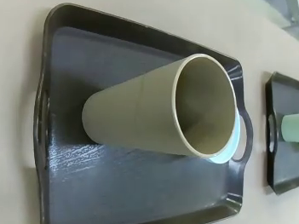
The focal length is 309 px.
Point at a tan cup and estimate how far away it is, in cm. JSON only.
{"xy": [164, 107], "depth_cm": 22.7}
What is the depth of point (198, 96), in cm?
29.7
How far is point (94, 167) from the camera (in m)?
0.371
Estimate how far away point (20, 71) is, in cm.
31.4
